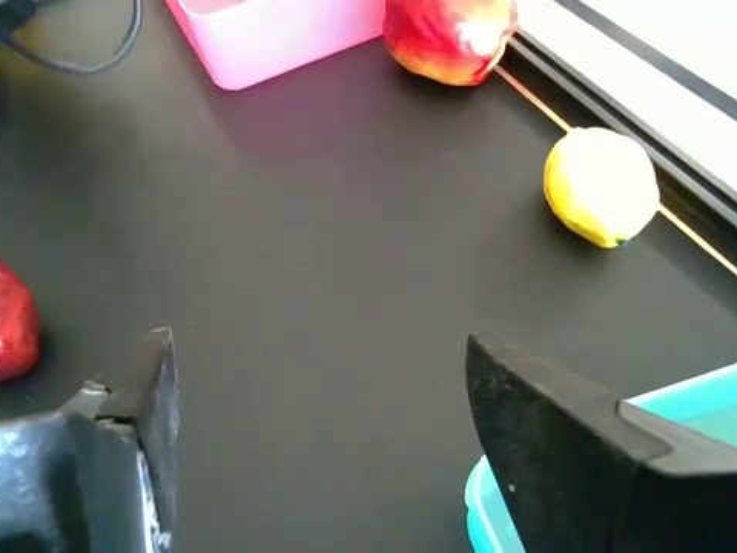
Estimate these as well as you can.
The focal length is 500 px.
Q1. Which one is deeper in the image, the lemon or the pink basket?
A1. The pink basket

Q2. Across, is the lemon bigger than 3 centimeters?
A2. Yep

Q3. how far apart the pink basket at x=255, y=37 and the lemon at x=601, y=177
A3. Approximately 23.5 centimeters

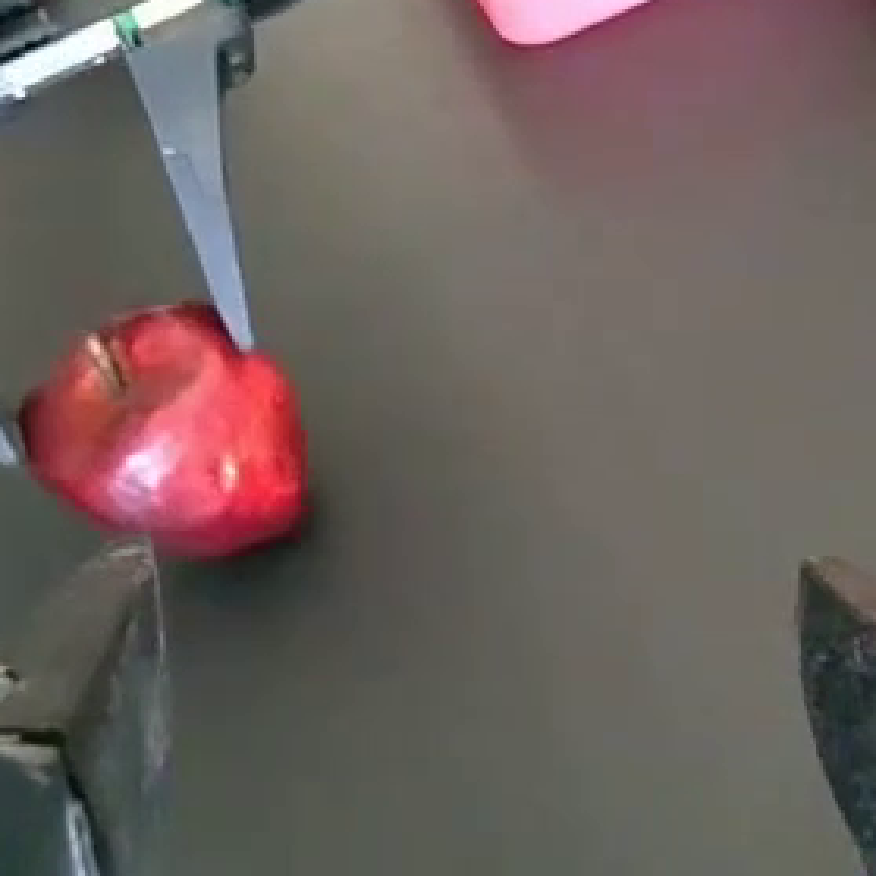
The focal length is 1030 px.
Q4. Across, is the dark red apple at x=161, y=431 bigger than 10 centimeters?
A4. Nope

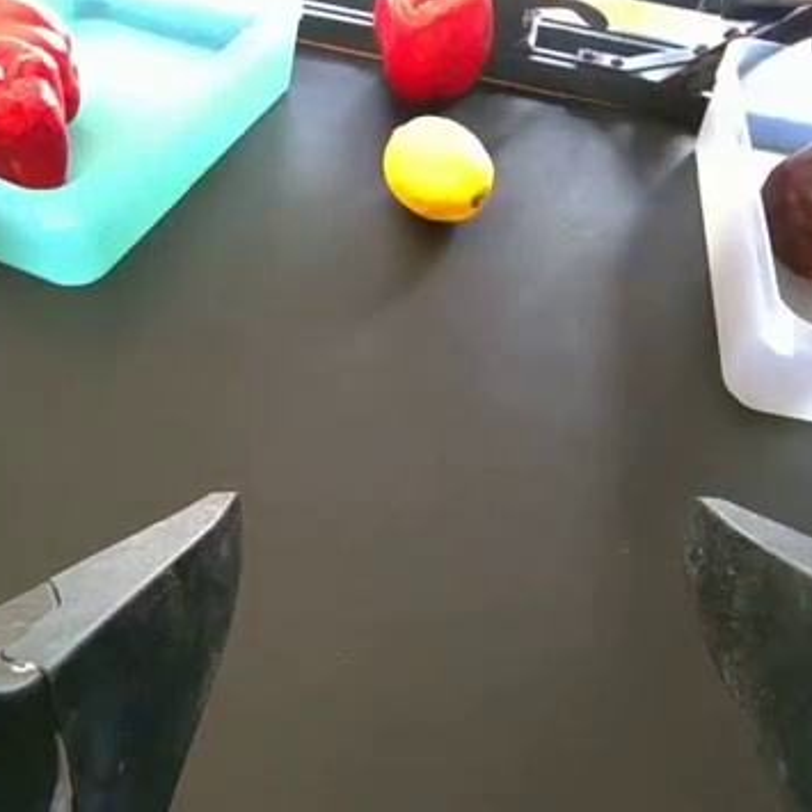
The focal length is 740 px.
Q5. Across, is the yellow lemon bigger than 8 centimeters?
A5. Nope

